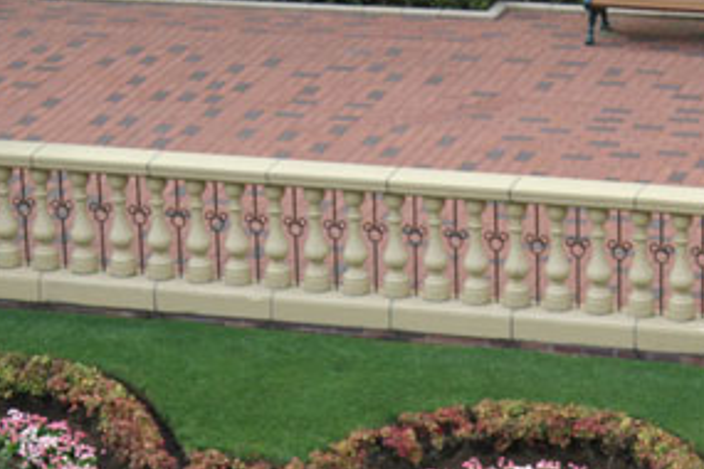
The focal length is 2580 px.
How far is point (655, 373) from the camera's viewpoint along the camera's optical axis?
51.7 ft

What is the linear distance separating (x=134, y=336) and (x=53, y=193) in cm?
318

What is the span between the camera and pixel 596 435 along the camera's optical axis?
14.8 m

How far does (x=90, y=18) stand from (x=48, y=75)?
1.93m

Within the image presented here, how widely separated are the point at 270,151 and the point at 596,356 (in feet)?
17.7

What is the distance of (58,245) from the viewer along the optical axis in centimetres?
1757

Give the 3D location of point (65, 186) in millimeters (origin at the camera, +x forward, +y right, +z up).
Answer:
(19200, -2111, 354)

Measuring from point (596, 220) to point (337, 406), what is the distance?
198 cm

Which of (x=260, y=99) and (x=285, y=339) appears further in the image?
(x=260, y=99)

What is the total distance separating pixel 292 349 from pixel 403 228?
3.47ft

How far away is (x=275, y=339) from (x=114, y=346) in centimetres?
102

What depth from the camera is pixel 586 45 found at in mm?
23409

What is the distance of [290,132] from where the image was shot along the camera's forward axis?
21292mm

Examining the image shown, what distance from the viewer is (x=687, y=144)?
67.8ft

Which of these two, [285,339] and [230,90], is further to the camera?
[230,90]

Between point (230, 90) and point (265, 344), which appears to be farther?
point (230, 90)

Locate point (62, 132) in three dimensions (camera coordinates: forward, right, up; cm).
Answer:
(2148, -238, 84)

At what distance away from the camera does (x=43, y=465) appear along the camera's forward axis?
49.4 ft

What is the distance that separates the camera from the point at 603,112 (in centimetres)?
2159

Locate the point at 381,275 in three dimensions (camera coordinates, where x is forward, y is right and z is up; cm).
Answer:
(1745, 20, -28)

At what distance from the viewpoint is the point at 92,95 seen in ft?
73.6
